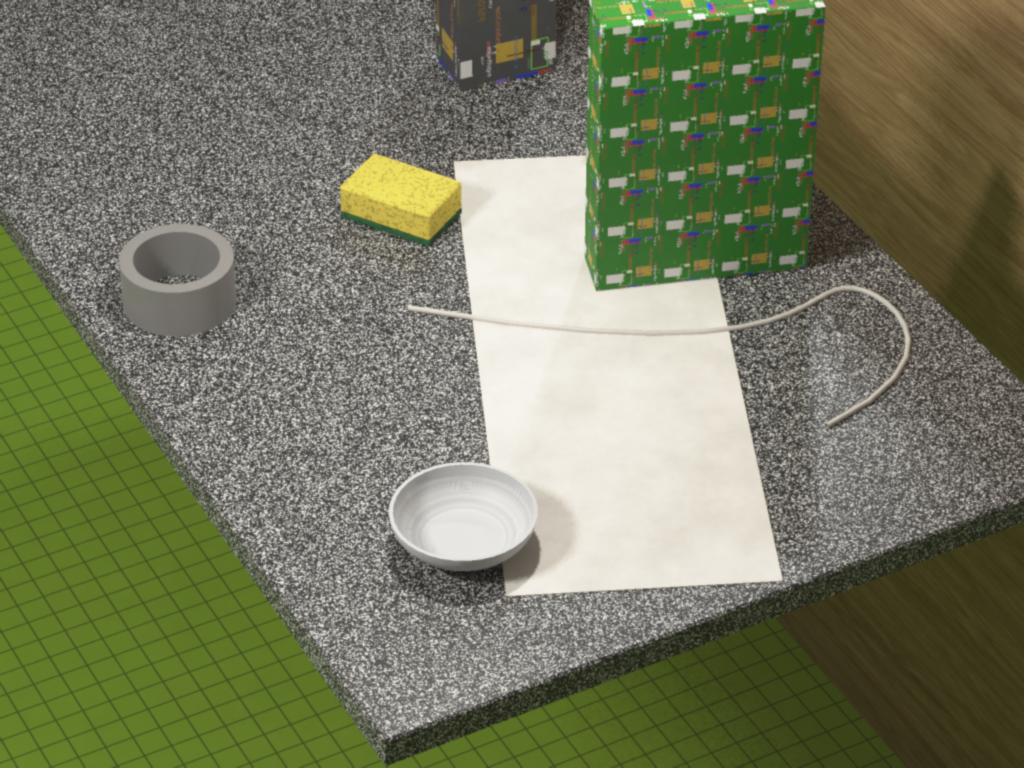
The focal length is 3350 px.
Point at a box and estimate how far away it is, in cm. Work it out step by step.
Pixel: (700, 138)
Opposite edges: (587, 143), (814, 147)
Size in the image = sqrt((814 - 587)^2 + (147 - 143)^2) = 227 px
Physical size: about 19.8 cm
Distance = focal length * physical size / size in the image = 3350 * 19.8 / 227 = 292.2 cm
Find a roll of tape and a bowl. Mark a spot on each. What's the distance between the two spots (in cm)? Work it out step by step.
Roll of tape: at (178, 300), depth: about 288.1 cm
Bowl: at (463, 515), depth: about 271.7 cm
Gap across the image: about 30.5 cm
Depth gap = 288.1 - 271.7 = 16.4 cm
Distance = sqrt(gap across the image^2 + depth gap^2) = sqrt(30.5^2 + 16.4^2) = 34.6 cm
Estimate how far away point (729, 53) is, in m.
2.820
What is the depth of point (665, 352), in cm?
288.8
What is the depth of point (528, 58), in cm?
320.5
